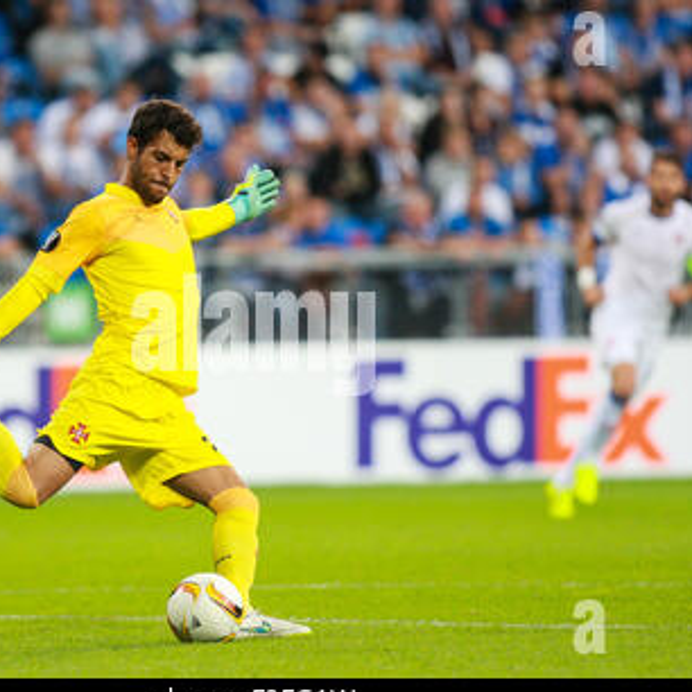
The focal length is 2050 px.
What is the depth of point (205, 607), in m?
8.32
